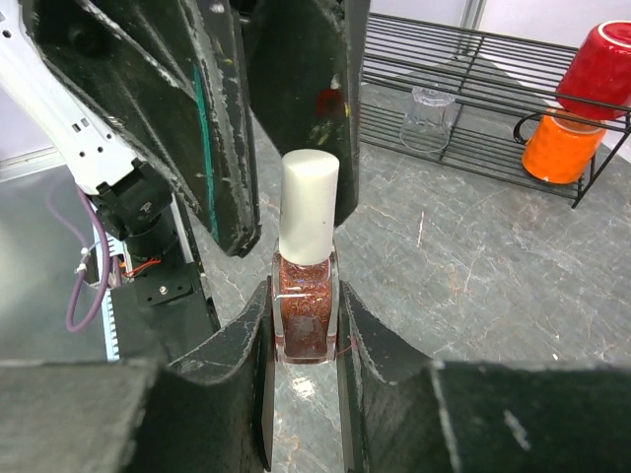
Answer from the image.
Operator: Is the white cap @ x=310, y=169 more than 3.2cm in width?
Robot: No
Operator: the polish bottle @ x=306, y=281 how wide
Robot: About 1.9cm
Operator: Report the longest visible dimension of the white cap @ x=310, y=169.
Robot: About 3.2cm
